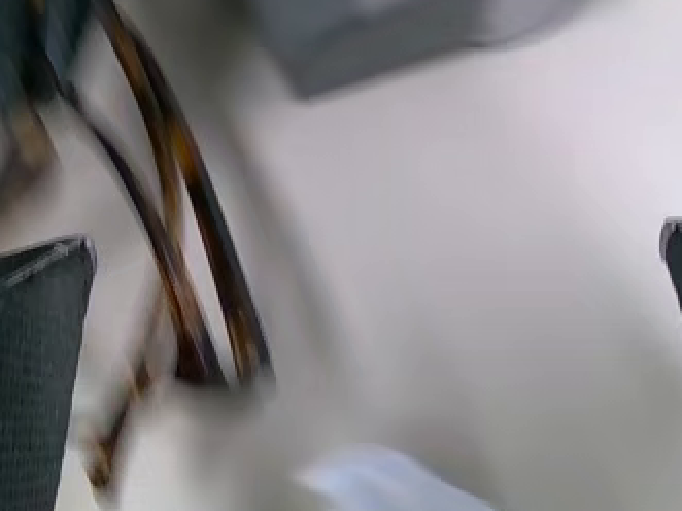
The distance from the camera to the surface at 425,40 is 0.21m.
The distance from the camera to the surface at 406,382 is 0.17m.
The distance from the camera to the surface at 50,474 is 0.08m.
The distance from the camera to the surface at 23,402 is 0.08m.
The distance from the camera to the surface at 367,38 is 0.19m.
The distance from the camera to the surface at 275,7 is 0.19m.
